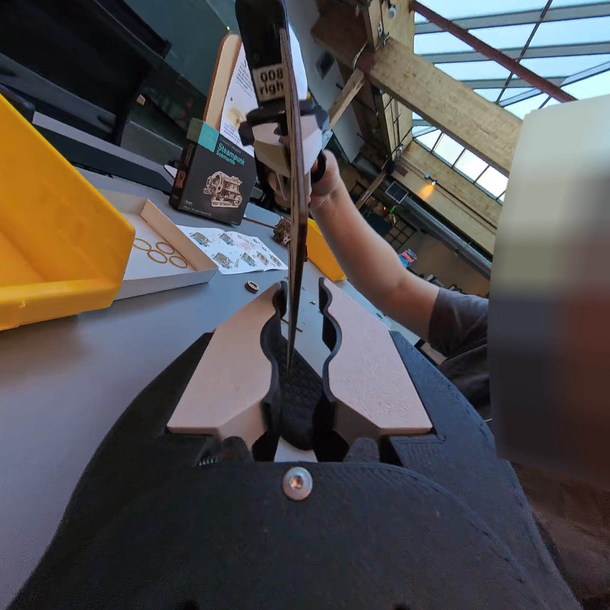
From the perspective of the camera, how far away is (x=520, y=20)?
13.460 ft

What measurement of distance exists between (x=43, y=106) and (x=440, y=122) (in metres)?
4.879

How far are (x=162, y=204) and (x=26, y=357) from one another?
16.48 inches

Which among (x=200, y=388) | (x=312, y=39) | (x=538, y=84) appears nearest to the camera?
(x=200, y=388)

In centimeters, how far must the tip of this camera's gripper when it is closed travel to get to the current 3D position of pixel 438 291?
37.9

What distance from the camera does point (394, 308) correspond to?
18.21 inches

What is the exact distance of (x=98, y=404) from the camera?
0.195 m

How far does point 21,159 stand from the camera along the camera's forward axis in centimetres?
22.5

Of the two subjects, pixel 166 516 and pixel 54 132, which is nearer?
pixel 166 516

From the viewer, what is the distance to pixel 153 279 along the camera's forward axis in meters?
0.295

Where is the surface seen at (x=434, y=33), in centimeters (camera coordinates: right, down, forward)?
(235.7, -495.9, 467.0)

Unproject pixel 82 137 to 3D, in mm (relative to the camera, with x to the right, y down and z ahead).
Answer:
(-443, -334, 510)

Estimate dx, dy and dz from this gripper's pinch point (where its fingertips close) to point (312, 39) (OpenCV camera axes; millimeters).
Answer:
(145, -4905, 4596)

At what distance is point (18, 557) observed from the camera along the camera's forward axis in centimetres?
12.6

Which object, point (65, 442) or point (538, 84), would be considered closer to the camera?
point (65, 442)

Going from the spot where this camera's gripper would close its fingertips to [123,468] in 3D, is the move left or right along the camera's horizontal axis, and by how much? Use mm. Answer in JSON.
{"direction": "left", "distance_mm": 39}

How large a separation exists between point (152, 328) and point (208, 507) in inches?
10.86

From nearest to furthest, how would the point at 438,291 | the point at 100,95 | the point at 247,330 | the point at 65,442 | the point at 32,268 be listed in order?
the point at 247,330, the point at 65,442, the point at 32,268, the point at 438,291, the point at 100,95

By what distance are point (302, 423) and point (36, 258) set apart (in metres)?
0.308

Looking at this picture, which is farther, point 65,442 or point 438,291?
point 438,291

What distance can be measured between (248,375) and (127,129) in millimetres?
4042

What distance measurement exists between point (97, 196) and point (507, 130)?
17.608 ft

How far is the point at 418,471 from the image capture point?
55mm

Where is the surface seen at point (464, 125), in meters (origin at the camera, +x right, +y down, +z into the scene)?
(2.457, -2.765, 3.939)

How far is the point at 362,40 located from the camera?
427.6 centimetres

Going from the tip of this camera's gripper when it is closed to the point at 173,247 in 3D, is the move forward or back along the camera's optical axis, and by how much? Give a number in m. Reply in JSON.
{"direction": "forward", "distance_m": 0.270}

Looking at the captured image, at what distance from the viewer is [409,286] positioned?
1.469ft
